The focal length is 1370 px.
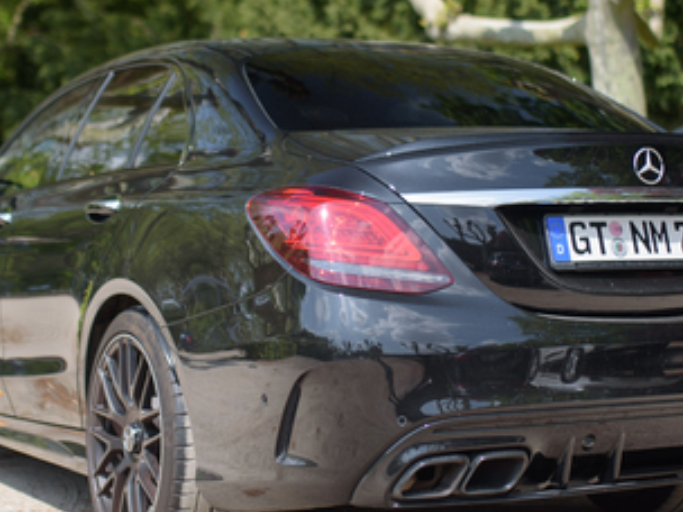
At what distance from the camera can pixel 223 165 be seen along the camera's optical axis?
12.9ft

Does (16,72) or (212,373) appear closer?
(212,373)

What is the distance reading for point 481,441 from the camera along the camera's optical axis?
11.0 feet

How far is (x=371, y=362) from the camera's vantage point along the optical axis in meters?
3.30

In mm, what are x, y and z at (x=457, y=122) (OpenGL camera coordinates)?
(343, 397, -4062)

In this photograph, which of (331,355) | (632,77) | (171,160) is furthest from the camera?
(632,77)

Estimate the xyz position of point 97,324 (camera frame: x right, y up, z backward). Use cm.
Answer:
(-77, -22, -434)

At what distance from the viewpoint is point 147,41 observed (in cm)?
2272

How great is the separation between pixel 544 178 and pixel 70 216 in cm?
186

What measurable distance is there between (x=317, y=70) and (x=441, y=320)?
4.29ft

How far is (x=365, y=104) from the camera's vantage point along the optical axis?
4153 mm

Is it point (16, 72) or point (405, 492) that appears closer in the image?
point (405, 492)

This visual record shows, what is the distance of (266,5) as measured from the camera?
66.6 feet

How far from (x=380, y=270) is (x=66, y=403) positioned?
1634 mm

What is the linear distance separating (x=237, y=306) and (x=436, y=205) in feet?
1.94

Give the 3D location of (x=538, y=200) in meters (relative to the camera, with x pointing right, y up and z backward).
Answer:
(0.49, 0.14, -3.46)

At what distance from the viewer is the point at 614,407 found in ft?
11.2

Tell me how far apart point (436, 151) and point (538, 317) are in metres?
0.49

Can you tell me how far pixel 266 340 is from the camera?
136 inches

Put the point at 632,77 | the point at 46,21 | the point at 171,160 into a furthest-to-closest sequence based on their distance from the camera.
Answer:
the point at 46,21 → the point at 632,77 → the point at 171,160

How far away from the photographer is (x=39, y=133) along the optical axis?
18.5ft

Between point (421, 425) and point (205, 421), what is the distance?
671 millimetres
